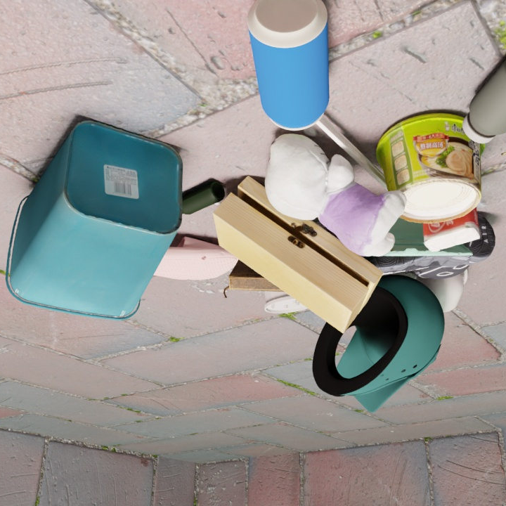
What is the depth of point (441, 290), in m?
1.193
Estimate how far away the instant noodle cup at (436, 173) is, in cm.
86.4
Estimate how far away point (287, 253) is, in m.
0.926
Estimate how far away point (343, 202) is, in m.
0.827
